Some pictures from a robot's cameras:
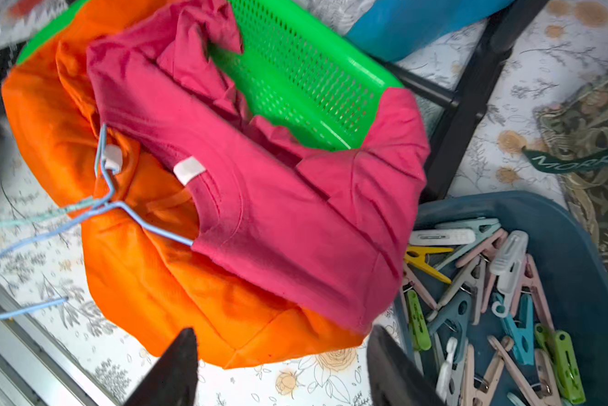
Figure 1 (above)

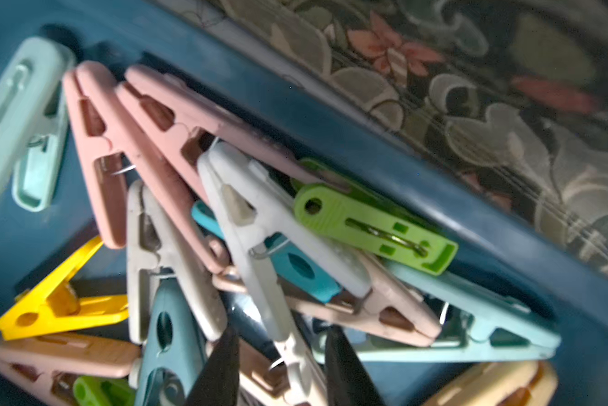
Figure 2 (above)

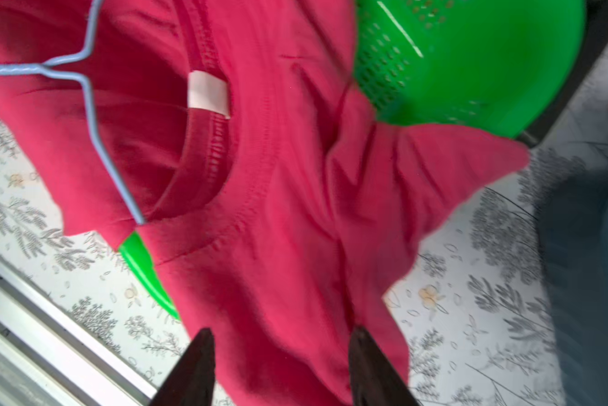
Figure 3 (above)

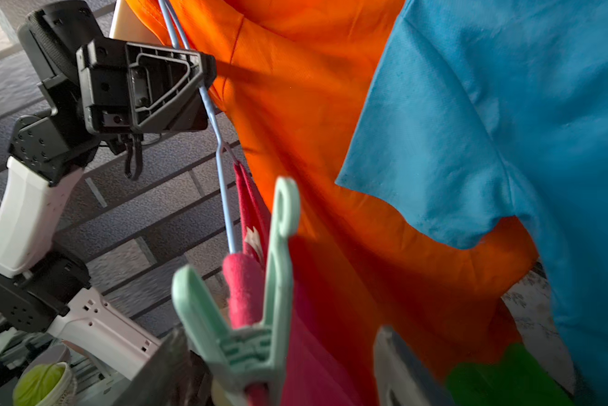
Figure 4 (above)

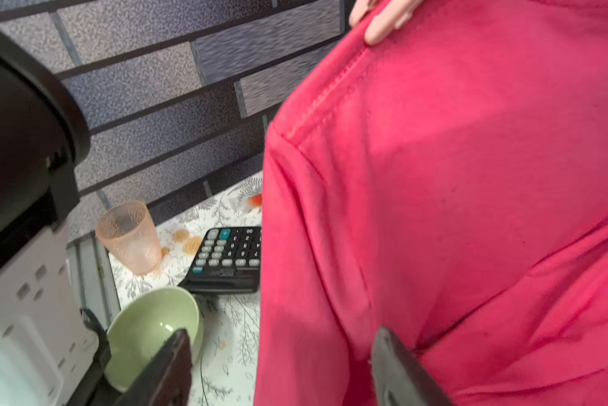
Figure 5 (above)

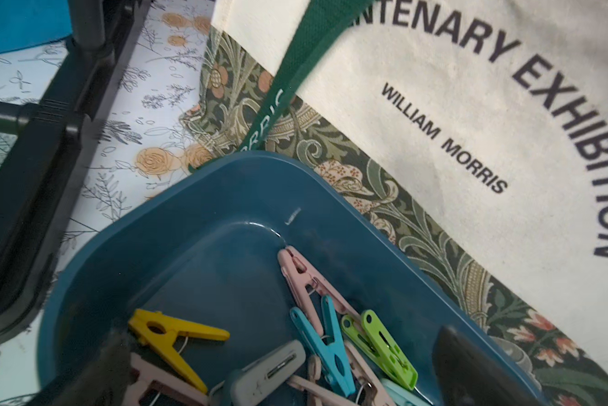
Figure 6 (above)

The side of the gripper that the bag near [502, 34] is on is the right.
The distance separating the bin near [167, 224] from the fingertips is 104 millimeters.
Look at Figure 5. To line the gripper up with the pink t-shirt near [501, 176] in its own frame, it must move 1 millimeter up.
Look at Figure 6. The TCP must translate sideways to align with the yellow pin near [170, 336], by 61 millimeters left.
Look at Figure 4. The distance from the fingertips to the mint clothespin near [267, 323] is 9 millimeters.
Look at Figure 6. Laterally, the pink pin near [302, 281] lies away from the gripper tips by 15 millimeters right.
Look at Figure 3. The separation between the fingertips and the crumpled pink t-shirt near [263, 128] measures 109 millimeters.
